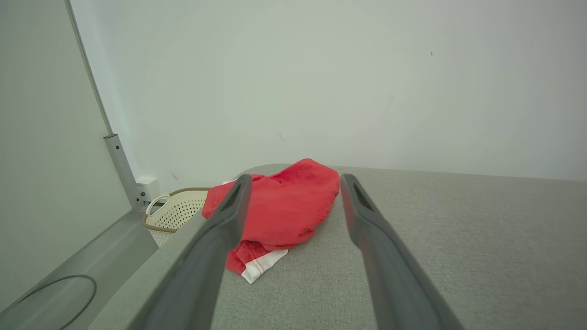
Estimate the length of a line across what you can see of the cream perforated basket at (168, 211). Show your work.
Physical size ≈ 20.4 cm
Edges: (149, 230), (194, 187)
Size in pixels = √((194 - 149)² + (230 - 187)²) = 62 px
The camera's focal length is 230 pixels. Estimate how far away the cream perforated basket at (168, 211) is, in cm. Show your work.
Distance = focal length · physical size / size in pixels = 230 · 20.4 / 62 = 75.7 cm
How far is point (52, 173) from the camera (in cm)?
59.2
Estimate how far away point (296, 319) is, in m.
0.21
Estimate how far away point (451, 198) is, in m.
0.34
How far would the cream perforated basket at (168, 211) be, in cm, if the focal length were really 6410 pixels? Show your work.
Distance = focal length · physical size / size in pixels = 6410 · 20.4 / 62 = 2109.1 cm
